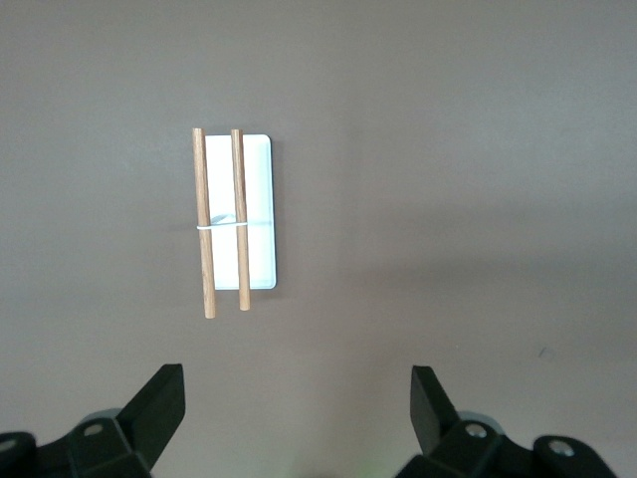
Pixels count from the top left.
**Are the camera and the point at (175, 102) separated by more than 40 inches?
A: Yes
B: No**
B: No

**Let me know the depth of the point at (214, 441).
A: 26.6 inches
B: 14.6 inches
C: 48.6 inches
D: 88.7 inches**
A: 26.6 inches

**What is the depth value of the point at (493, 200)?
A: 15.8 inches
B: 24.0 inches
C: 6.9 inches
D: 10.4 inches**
B: 24.0 inches

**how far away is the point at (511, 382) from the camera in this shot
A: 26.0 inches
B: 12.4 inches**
A: 26.0 inches

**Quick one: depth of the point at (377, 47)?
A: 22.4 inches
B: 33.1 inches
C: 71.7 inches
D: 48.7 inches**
A: 22.4 inches

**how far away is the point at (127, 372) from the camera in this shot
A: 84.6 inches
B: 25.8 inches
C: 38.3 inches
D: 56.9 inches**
B: 25.8 inches

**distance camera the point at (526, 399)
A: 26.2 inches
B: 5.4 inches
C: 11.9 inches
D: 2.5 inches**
A: 26.2 inches

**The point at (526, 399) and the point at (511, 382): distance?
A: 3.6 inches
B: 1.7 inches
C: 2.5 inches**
B: 1.7 inches

